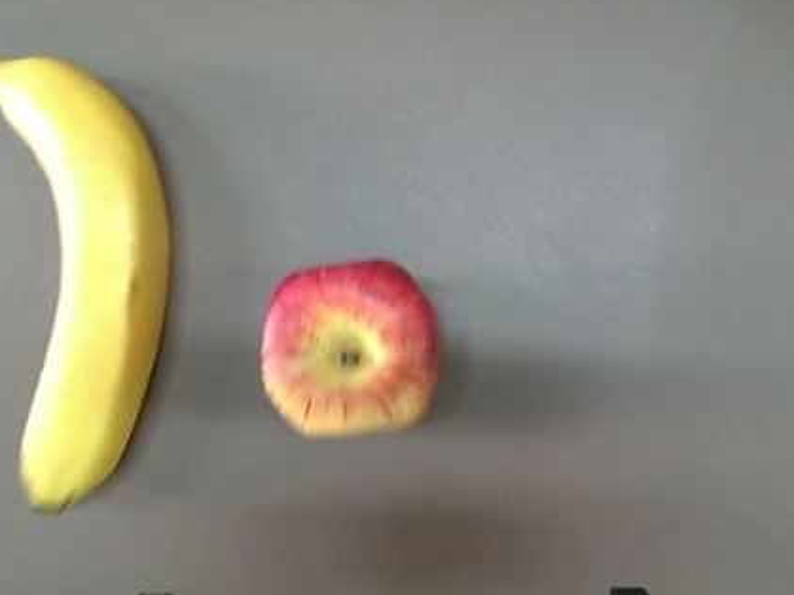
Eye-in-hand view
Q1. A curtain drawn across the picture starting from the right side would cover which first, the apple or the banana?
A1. the apple

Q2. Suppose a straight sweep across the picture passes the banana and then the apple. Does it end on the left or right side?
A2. right

